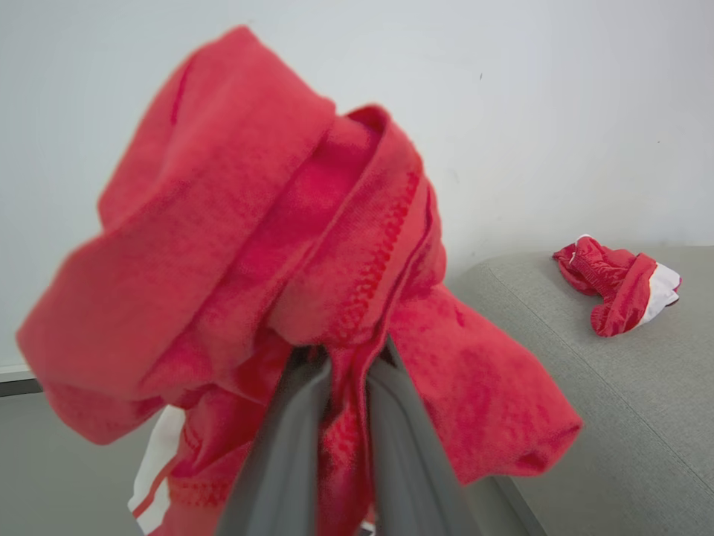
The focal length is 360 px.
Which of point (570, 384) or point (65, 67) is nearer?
point (65, 67)

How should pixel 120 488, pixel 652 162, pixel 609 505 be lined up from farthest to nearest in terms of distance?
1. pixel 652 162
2. pixel 120 488
3. pixel 609 505

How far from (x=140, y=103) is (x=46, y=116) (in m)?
0.110

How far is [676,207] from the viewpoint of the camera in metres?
1.058

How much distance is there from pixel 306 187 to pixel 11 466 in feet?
2.466

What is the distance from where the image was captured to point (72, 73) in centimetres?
40.0

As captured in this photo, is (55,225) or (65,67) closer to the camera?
(65,67)

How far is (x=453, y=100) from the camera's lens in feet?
2.009

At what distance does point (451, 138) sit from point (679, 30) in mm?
501

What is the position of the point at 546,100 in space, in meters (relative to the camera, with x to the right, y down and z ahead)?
(0.342, -0.304, 0.680)

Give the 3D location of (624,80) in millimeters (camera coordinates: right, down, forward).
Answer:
(514, -361, 721)

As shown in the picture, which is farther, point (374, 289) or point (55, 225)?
point (55, 225)

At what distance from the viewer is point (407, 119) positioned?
600mm

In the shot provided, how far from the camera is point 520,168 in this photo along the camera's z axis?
29.66 inches

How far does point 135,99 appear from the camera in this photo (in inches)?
17.31

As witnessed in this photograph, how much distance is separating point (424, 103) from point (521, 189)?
1.061ft

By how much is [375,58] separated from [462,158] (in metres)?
0.249

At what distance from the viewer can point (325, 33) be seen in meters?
0.484

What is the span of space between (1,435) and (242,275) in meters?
0.773

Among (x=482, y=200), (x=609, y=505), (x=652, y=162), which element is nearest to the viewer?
(x=609, y=505)

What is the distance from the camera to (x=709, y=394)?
45.3 centimetres

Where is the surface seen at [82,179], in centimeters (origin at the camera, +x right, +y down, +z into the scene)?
(-36.9, -12.0, 46.2)

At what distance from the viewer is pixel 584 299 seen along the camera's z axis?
1.916ft
